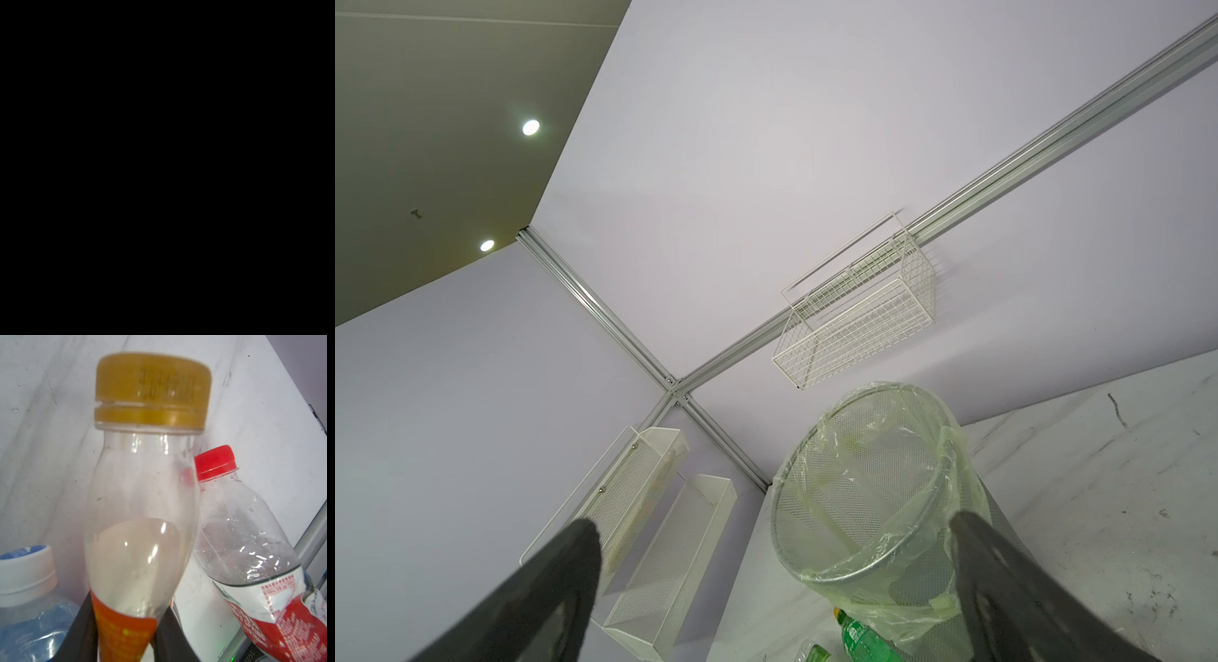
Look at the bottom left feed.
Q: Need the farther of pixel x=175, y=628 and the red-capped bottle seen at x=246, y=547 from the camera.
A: red-capped bottle seen at x=246, y=547
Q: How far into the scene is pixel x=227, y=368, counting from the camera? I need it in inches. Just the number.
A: 7.6
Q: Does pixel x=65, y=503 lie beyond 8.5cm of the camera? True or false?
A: True.
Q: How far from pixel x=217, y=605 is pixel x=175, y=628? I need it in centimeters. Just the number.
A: 13.3
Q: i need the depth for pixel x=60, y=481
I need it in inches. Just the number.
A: 4.9
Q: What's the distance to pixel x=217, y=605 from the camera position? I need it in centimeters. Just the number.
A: 18.7
